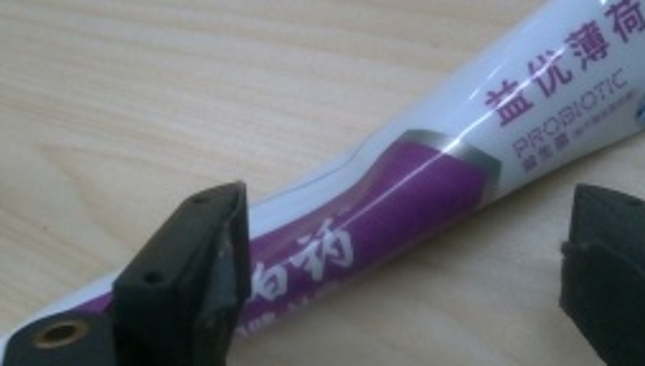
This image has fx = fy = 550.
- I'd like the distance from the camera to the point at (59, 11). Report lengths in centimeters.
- Somewhere near 20.4 cm.
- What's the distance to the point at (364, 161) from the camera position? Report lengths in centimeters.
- Somewhere near 13.7 cm.
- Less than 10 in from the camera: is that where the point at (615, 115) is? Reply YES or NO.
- YES.
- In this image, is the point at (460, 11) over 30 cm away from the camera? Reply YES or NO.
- NO.
